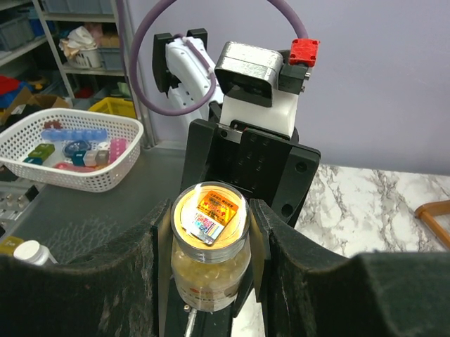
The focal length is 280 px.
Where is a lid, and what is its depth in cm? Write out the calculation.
Location: (209, 212)
Opposite edges: (208, 261), (212, 181)
Size in the image = sqrt((212 - 208)^2 + (261 - 181)^2) = 80 px
Real size: about 4.0 cm
Distance from the camera = focal length * real size / size in the image = 280 * 4.0 / 80 = 14.0 cm
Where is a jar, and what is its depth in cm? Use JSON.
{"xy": [209, 265], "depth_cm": 13.3}
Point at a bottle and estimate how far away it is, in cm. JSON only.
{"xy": [30, 252], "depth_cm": 44.7}
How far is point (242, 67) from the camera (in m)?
0.178
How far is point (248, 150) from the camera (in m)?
0.216
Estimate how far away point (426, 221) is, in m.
0.594
